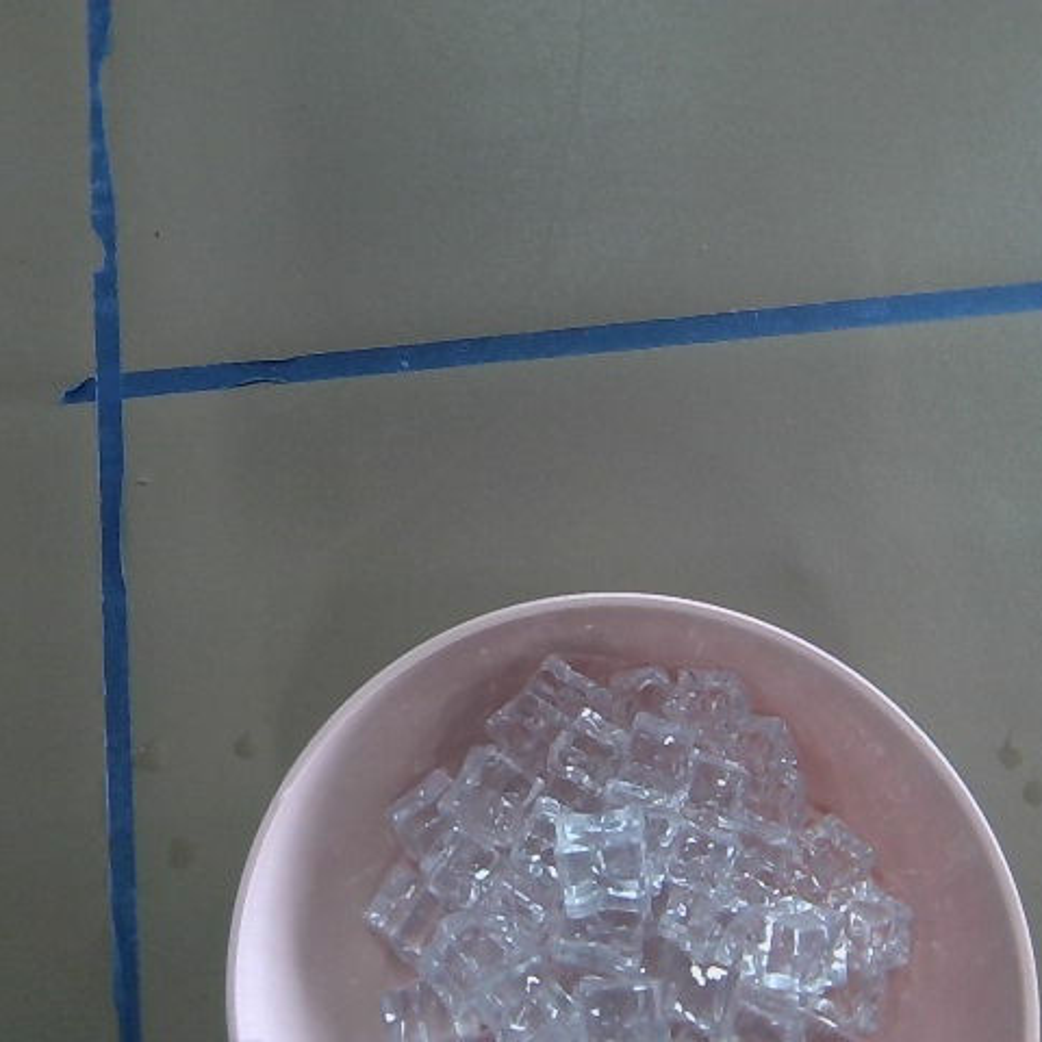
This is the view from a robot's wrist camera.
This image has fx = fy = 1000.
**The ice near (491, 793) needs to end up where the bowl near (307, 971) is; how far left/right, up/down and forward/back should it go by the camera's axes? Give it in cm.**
left 5.5 cm, down 4.9 cm, back 1.6 cm

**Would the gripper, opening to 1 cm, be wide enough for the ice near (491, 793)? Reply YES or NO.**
NO

